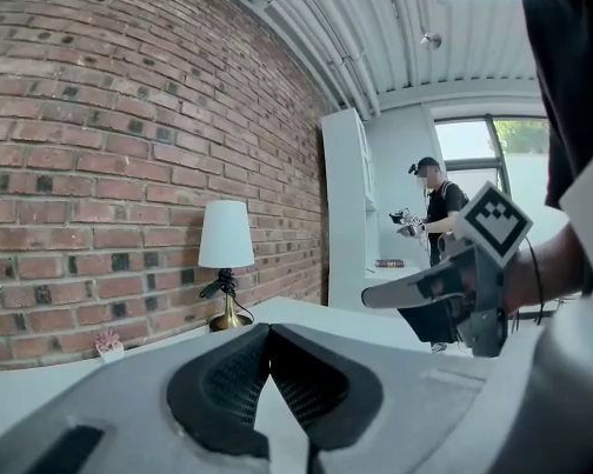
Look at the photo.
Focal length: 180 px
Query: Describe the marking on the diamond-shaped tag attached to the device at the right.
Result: It has a dark square border around a blocky, pixel-like light pattern.
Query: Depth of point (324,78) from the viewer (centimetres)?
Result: 151.1 cm, roughly.
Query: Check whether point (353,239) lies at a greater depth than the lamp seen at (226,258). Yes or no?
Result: yes
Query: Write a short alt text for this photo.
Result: A wide-angle gripper view shows a white-shaded lamp on a white surface by a brick wall, with a person standing in the background.
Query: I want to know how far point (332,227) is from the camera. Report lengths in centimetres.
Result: Around 122.0 cm.
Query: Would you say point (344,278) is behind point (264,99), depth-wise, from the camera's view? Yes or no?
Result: yes
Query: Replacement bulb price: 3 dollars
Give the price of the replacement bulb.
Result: 3 dollars
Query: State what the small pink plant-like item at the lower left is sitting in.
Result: It is sitting in a small white pot.
